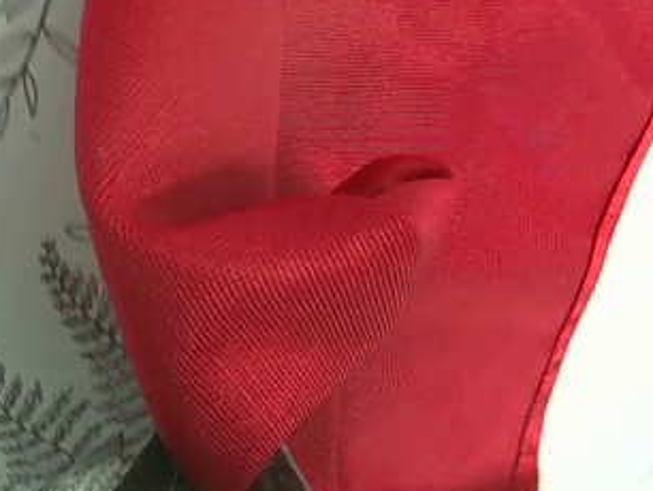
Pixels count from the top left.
distance between the surface at (276, 404) and the napkin at pixel (417, 144): 7.5 cm
real distance the surface at (30, 351) to the surface at (276, 259): 4.3 cm
depth order the napkin at pixel (417, 144) vs the surface at (639, 297) - farther: the surface at (639, 297)
which nearer the surface at (276, 259) vs the surface at (555, 33): the surface at (276, 259)
